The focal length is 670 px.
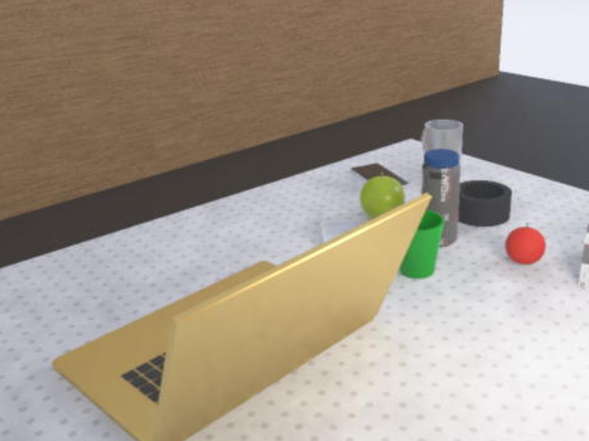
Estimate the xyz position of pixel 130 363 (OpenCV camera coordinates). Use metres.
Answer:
(-0.198, 0.175, 0.833)

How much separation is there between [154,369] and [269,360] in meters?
0.16

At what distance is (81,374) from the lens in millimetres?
820

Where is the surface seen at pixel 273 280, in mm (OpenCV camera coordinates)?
(-19, 56, 623)

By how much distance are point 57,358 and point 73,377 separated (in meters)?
0.05

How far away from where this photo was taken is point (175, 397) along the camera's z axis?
0.64 meters

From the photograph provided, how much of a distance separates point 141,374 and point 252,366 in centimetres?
16.6

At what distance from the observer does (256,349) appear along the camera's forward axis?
698 mm

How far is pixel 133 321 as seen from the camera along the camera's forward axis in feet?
3.02

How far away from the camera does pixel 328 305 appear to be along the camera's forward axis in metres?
0.76

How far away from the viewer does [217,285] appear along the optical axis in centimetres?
99.4

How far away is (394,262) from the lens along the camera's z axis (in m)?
0.82

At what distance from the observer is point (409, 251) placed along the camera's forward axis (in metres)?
0.97

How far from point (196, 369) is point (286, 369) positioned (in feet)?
0.62

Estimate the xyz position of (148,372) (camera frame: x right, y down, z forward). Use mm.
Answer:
(-172, 181, 813)

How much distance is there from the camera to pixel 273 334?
27.65 inches
